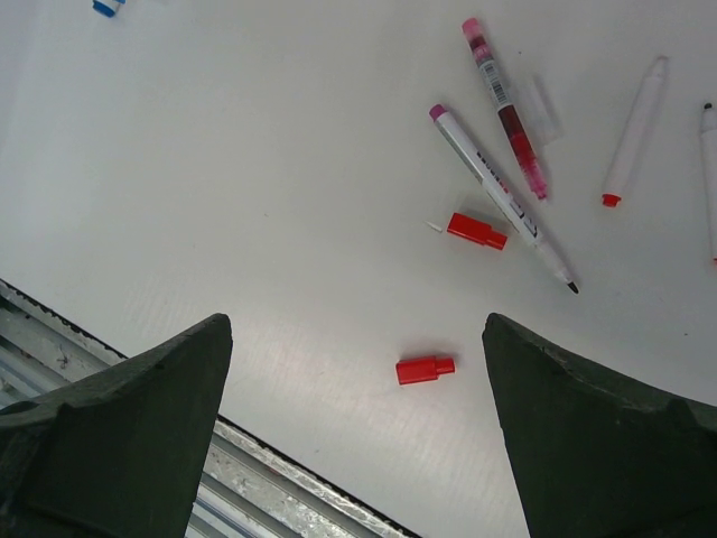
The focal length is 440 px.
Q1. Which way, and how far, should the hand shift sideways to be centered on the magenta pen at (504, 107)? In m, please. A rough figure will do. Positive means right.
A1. +0.09

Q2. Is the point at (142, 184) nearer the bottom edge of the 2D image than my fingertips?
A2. no

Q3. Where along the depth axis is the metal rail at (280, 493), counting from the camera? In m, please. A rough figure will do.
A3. 0.29

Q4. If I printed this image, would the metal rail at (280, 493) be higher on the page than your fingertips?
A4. no

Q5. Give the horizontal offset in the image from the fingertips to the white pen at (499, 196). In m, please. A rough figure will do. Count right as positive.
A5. +0.08

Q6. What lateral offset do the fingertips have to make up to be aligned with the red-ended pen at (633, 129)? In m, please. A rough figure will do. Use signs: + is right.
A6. +0.15

